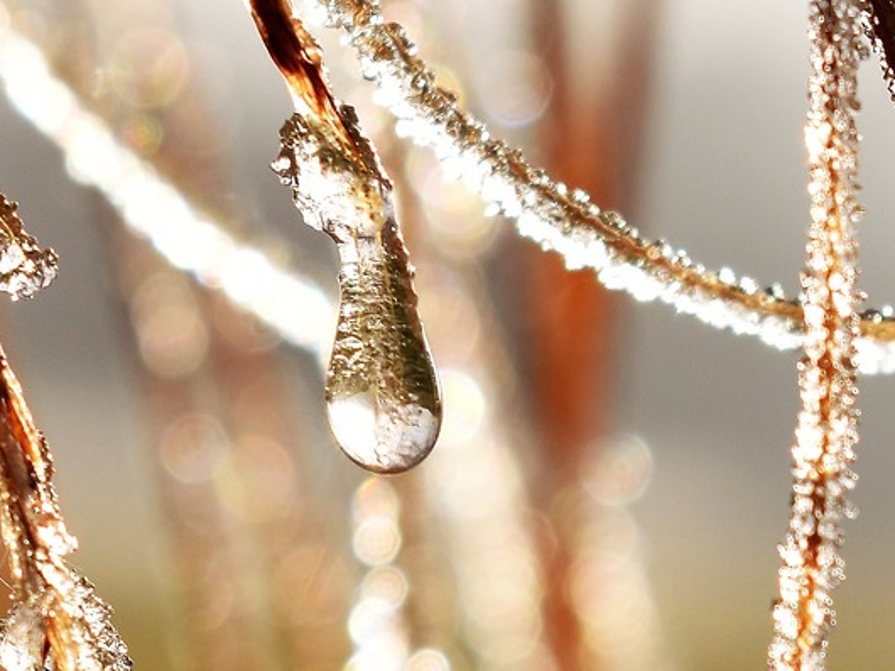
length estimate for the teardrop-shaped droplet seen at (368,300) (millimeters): 13
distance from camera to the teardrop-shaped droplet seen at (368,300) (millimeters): 83
